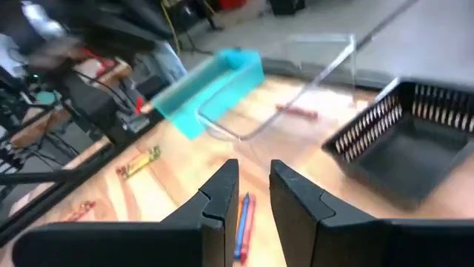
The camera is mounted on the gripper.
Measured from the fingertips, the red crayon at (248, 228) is 22.5 centimeters away.
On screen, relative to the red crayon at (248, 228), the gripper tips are higher.
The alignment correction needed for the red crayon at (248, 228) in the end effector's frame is 0.6 centimeters right and 16.7 centimeters down.
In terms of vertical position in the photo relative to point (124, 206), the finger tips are further up.
